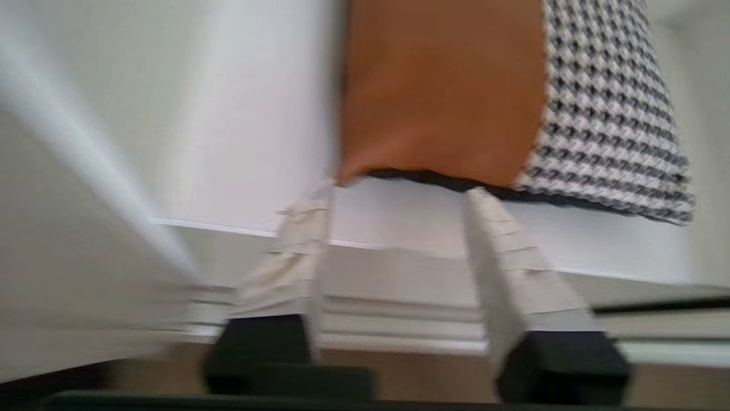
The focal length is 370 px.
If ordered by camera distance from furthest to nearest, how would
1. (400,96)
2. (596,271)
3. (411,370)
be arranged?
(411,370), (596,271), (400,96)

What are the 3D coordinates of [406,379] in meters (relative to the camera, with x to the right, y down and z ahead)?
(0.100, 0.409, 0.899)

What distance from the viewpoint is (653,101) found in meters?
0.39

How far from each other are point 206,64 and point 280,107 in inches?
3.44

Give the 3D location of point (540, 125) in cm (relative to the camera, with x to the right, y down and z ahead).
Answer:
(17.7, -8.7, 37.0)

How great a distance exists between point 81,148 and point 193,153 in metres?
0.16

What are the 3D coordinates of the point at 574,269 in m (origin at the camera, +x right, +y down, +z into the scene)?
(0.263, 0.073, 0.461)

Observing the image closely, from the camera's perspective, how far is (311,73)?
423mm

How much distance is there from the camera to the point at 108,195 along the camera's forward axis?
0.26m

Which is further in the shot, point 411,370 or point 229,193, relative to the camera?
point 411,370

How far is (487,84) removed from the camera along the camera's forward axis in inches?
13.87

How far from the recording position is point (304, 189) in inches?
14.88

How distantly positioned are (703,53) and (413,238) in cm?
61.8

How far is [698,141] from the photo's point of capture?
0.59 meters

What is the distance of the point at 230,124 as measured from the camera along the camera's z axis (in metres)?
0.38

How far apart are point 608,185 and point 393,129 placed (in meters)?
0.26

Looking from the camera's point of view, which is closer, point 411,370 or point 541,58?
point 541,58

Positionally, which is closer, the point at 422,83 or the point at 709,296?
the point at 422,83

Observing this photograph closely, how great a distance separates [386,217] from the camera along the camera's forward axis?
40.0cm

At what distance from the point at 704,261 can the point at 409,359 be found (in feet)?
2.03

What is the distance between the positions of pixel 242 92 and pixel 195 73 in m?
0.05

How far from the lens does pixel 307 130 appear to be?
399 mm

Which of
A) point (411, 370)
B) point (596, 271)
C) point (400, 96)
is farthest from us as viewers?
point (411, 370)
